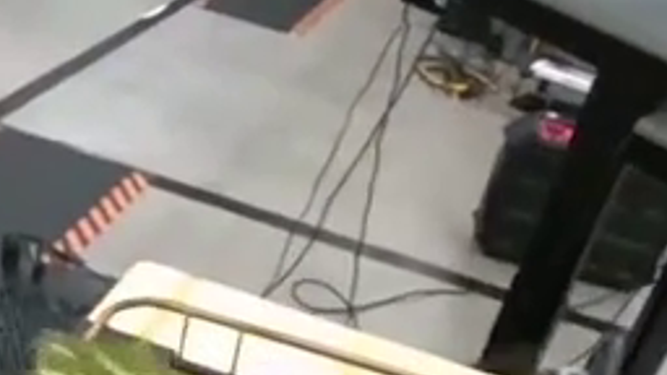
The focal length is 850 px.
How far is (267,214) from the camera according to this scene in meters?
2.410

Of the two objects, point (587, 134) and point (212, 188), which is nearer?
point (587, 134)

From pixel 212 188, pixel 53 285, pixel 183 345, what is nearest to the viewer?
pixel 183 345

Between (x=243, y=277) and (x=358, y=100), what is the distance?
1339 millimetres

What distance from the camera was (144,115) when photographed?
278.9cm

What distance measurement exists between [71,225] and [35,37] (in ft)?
4.101

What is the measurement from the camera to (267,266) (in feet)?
7.163

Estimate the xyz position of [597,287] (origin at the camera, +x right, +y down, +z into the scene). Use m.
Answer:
(0.684, 0.262, 2.174)

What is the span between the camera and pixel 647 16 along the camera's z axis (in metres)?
1.013

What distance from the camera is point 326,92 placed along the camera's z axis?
3.309m

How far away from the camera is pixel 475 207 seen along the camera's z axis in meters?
2.721

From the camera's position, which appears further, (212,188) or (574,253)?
(212,188)

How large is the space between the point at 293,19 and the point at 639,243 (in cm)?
220.5

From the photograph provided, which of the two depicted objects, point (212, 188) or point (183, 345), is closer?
point (183, 345)

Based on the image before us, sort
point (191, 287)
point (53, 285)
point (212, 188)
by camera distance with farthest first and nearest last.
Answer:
point (212, 188) > point (53, 285) > point (191, 287)

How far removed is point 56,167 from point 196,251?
531 mm

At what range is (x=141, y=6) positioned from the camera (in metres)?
3.671

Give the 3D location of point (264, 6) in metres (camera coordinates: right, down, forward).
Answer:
(-0.316, -0.805, 3.967)

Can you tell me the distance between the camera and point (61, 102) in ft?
9.054

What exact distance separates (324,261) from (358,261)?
9.8 cm

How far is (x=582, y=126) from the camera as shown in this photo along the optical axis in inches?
39.94

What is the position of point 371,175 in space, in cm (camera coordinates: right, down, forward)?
(11.9, -3.1, 275.5)

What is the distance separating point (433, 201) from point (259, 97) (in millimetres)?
806
